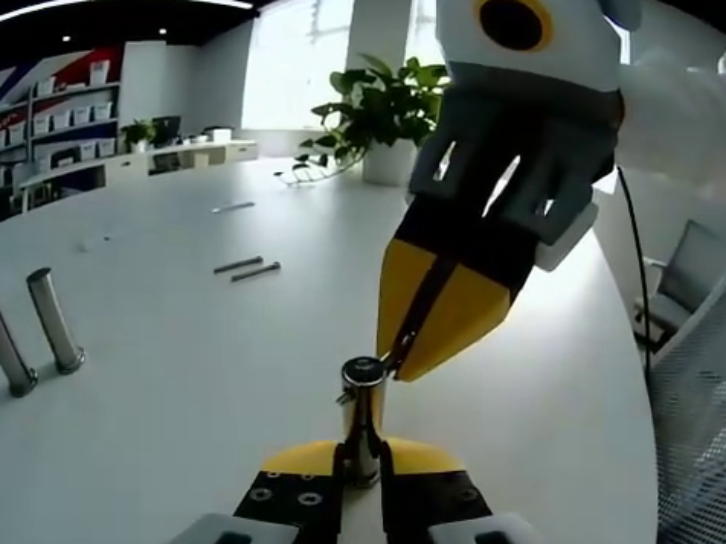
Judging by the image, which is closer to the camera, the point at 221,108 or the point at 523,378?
the point at 523,378

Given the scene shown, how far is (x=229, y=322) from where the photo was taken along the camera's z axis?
212 mm

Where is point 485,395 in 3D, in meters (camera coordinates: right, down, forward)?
(0.074, 0.072, 0.173)

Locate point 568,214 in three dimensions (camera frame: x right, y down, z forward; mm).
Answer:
(74, -22, 99)

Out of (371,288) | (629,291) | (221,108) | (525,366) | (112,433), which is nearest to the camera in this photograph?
(112,433)

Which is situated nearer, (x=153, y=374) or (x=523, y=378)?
(x=153, y=374)

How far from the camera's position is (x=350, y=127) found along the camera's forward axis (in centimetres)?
73.7

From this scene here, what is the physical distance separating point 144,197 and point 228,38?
15.449ft

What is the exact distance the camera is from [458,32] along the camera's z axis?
0.319 feet

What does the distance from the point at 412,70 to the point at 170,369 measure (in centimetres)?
82.8

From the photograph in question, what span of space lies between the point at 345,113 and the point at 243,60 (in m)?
4.03

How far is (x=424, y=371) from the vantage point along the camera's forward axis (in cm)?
10.7

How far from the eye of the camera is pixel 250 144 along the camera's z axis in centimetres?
303.2

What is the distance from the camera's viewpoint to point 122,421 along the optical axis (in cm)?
11.8

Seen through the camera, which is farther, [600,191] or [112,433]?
[600,191]

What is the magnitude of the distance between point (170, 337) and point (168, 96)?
5.67 m

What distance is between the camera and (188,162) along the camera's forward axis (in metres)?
3.35

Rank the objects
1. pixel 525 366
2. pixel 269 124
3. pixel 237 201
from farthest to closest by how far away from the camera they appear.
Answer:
pixel 269 124, pixel 237 201, pixel 525 366

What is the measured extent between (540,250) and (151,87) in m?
5.74

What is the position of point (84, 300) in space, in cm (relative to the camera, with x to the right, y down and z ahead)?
(-24.5, 1.9, 20.5)

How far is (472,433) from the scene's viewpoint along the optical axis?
0.15 metres

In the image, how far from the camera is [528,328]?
249 millimetres

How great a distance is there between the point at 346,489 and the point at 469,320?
0.283 feet
